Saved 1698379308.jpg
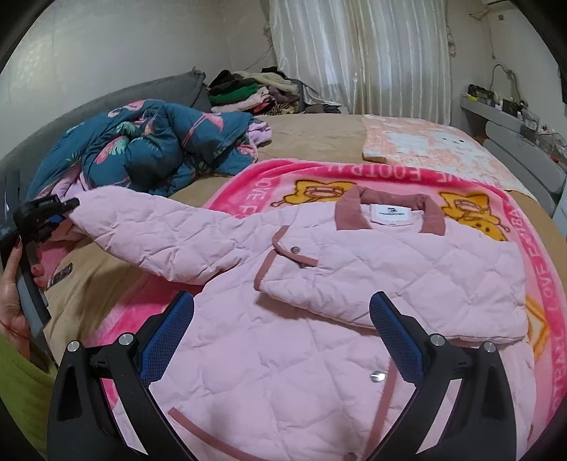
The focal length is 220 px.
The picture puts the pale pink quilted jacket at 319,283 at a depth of 25.8 cm.
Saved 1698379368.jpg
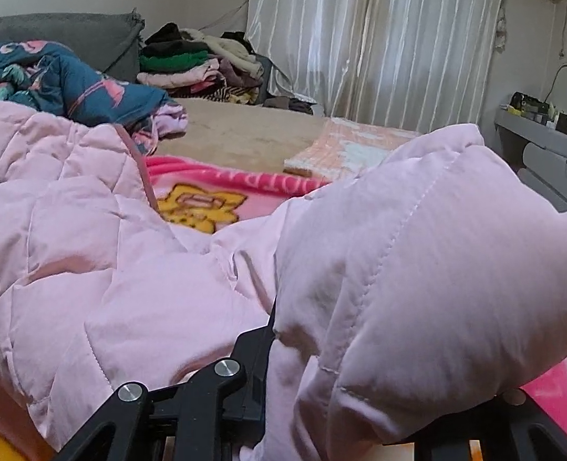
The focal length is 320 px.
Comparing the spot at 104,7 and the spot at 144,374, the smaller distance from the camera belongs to the spot at 144,374.
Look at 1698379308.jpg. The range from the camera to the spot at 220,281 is 31.6 cm.
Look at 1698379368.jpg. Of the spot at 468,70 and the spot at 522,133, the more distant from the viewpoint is the spot at 468,70.
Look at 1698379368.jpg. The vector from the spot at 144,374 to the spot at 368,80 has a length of 266.7 cm.
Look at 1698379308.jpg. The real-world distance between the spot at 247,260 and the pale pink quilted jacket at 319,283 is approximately 13.5 cm.
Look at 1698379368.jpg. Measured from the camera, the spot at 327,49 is 231.6 cm away.
